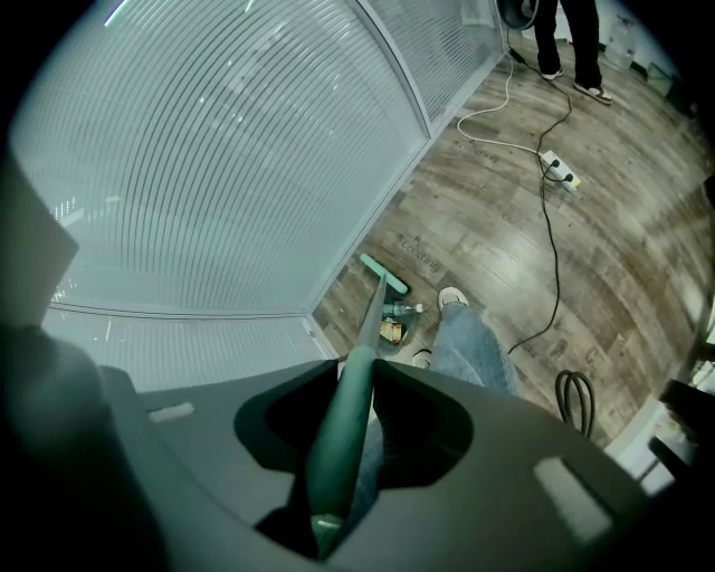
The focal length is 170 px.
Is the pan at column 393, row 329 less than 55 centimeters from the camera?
No.
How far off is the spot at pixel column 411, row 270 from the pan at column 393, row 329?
Approximately 26.9 centimeters.
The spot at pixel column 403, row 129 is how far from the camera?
Approximately 60.5 centimeters.
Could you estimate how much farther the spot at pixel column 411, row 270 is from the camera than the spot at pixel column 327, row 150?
Approximately 21.8 centimeters.
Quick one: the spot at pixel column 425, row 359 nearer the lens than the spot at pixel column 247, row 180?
No.
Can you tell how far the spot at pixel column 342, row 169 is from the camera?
Approximately 59.4 centimeters.
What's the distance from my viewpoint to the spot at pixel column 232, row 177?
Approximately 38.9 centimeters.
